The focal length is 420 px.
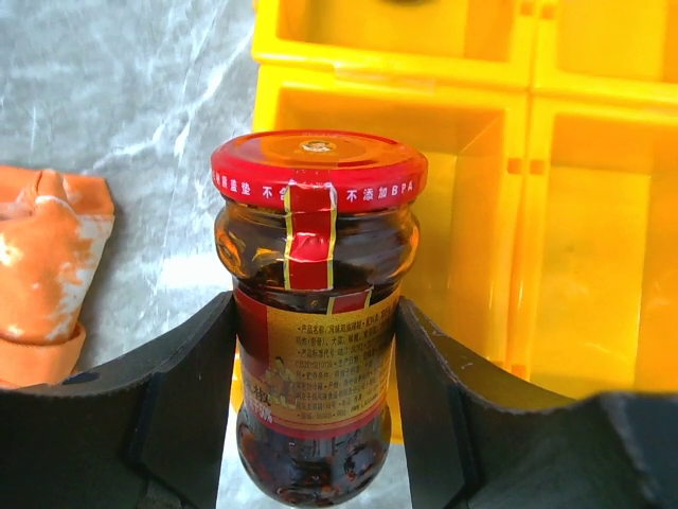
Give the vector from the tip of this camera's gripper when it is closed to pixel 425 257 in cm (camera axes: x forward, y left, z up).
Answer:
(10.3, -5.9, 1.8)

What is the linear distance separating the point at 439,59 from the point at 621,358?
21.0 centimetres

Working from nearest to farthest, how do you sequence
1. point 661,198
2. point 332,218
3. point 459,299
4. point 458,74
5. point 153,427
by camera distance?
point 153,427
point 332,218
point 458,74
point 459,299
point 661,198

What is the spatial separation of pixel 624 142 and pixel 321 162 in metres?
0.18

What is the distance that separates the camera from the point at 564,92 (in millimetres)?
175

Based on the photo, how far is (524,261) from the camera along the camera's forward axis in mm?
175

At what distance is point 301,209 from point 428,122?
0.13 m

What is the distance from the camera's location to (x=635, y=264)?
0.25 meters

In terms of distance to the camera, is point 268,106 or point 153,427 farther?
point 268,106

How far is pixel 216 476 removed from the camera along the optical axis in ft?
0.36

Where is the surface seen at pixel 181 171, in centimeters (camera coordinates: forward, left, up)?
(25.9, 9.8, 5.4)

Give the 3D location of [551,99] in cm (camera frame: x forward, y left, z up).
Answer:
(17.7, -9.2, 6.8)

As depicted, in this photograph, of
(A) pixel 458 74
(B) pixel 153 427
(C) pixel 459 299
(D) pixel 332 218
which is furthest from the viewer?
(C) pixel 459 299

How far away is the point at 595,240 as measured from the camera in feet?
0.83

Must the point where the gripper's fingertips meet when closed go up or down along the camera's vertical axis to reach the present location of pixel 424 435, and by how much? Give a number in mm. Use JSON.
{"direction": "down", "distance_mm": 22}

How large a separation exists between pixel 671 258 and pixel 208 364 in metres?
0.26

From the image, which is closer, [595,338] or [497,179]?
[497,179]

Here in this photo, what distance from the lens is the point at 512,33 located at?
175 mm

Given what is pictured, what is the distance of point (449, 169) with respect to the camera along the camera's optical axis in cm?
25.3

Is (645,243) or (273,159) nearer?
(273,159)

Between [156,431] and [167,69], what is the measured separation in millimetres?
251

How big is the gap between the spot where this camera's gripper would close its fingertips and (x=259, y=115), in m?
0.09

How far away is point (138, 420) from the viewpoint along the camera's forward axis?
2.63 inches

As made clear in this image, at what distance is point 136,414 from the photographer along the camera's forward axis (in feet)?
0.22

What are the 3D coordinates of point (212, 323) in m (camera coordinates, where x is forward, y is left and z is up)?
(0.111, 0.033, -0.018)

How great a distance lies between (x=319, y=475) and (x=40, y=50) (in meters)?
0.30

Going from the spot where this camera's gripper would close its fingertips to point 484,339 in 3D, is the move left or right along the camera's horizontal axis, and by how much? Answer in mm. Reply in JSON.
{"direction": "right", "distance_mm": 69}
